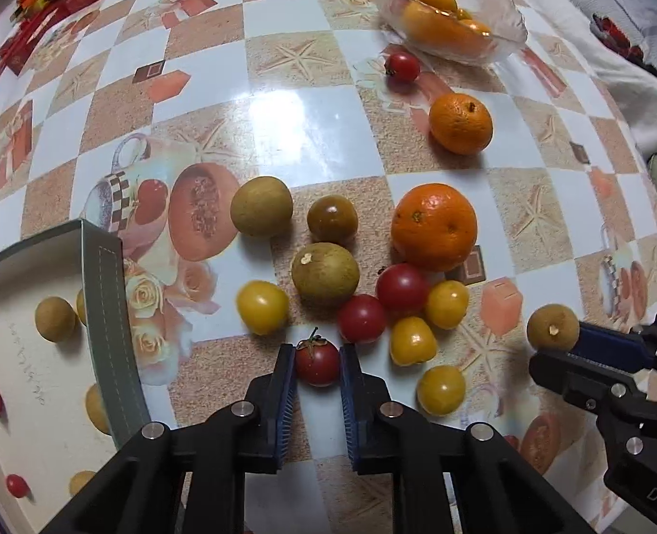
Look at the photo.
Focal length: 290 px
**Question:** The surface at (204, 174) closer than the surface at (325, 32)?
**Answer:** yes

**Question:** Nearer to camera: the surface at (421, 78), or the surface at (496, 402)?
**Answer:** the surface at (496, 402)

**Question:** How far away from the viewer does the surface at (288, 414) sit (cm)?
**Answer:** 8.6 cm

